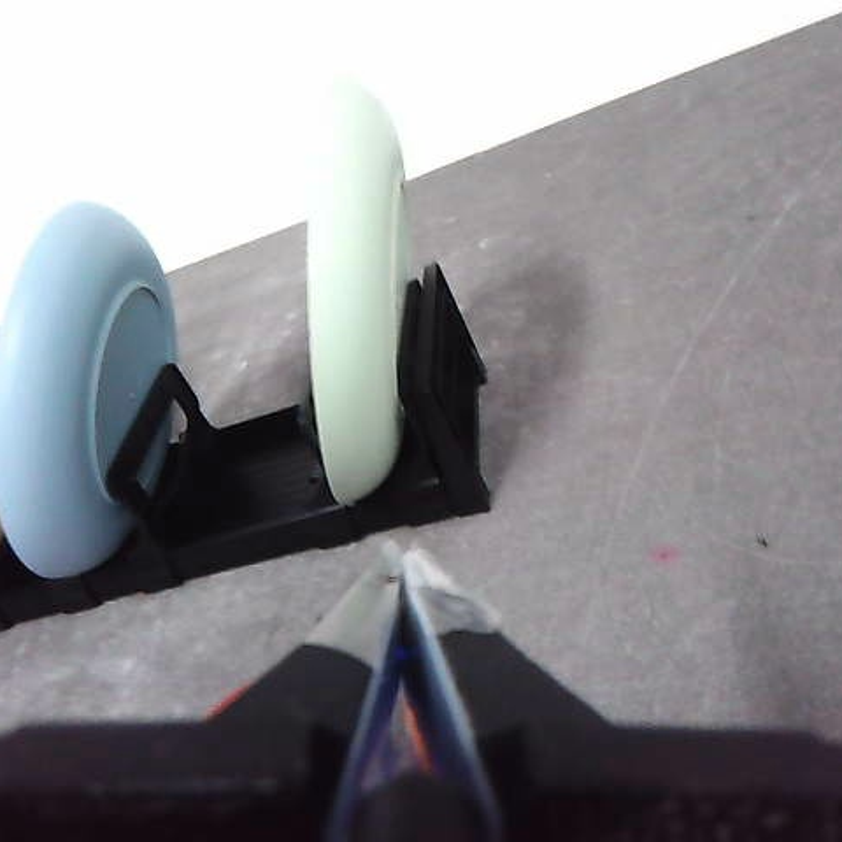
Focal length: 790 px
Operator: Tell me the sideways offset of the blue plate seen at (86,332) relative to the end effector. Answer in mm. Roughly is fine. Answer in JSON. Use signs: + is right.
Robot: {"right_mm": -144}
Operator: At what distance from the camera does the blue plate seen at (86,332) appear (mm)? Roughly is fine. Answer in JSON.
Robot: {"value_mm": 362}
